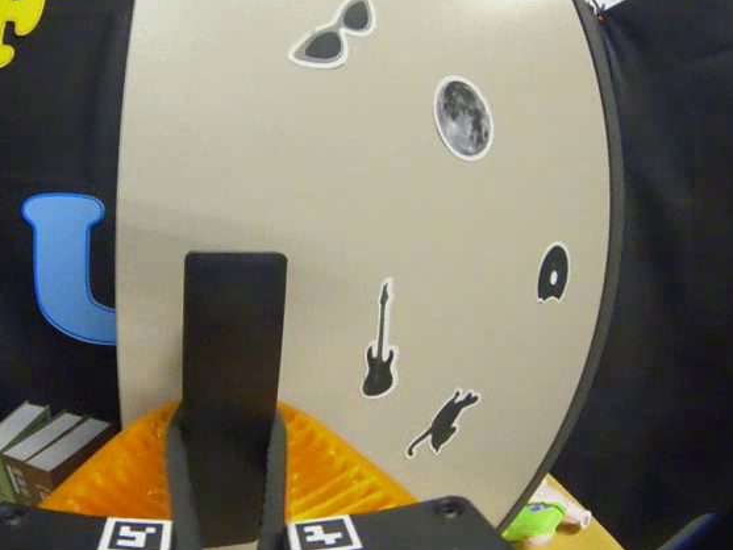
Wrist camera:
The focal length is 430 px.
[request] Give me the range from the camera to the spot at pixel (33,436). I need it in centimetres.
[reply] 15.7 cm
[request] how far is it the spot at pixel (574,269) to the spot at pixel (496,475)
I need it in centimetres.
[reply] 14.8 cm
[request] What's the front-to-back distance from the spot at pixel (303,475) to the spot at pixel (479,71), relative to the camera in centimetres?
[reply] 8.2 cm
[request] Less than 10 cm between the lens and the spot at pixel (496,475)? Answer yes or no.
[reply] no
[request] How much distance lies between the spot at pixel (208,215) and the spot at pixel (433,121), point to point in centimetres?
[reply] 10.9 cm
